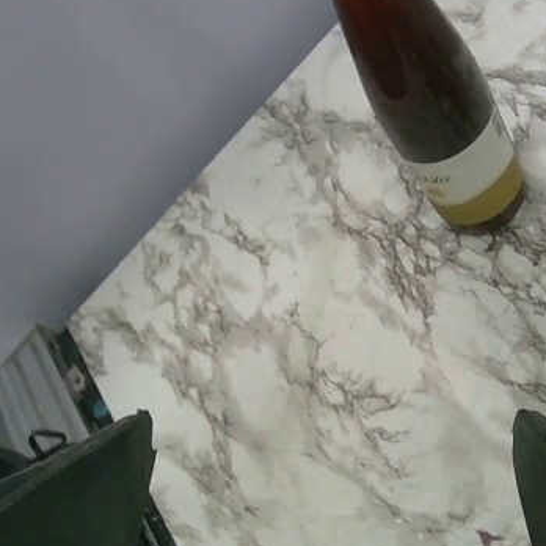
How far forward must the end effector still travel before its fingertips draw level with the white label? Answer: roughly 28.7 centimeters
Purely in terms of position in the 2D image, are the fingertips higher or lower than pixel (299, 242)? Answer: lower
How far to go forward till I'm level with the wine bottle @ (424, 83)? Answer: roughly 27.5 centimeters
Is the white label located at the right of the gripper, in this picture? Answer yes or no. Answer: yes
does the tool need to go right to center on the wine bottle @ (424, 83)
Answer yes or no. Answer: yes
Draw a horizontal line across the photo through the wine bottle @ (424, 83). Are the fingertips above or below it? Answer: below
